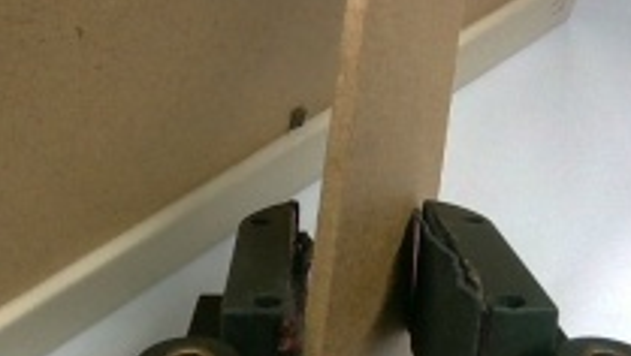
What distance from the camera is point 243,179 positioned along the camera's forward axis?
17.6cm

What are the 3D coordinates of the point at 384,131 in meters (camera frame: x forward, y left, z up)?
(0.084, -0.009, 0.006)

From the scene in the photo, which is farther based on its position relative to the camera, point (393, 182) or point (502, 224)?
point (502, 224)

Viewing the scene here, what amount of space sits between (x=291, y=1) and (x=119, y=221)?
6.6 centimetres

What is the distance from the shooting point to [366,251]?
8.2cm

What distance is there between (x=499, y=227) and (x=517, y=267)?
0.113 m

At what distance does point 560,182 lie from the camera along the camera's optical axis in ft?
0.669

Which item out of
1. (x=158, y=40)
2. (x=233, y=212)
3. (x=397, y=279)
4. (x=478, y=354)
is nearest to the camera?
(x=478, y=354)

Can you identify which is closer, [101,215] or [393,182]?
[393,182]

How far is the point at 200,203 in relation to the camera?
17.1cm

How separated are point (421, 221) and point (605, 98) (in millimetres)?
152

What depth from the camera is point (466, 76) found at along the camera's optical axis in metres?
0.222

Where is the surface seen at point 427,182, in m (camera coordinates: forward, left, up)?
(0.112, -0.019, -0.001)

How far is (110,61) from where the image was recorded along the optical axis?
0.126 m

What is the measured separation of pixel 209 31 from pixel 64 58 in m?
0.032

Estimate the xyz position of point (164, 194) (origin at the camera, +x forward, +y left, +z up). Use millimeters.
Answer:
(163, 38, -4)

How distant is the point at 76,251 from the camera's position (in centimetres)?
15.5

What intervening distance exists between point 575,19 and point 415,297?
183mm

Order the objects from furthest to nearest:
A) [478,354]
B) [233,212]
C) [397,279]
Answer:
[233,212], [397,279], [478,354]

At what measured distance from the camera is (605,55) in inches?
9.33

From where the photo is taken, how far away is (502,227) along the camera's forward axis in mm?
194

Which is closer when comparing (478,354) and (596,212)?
(478,354)
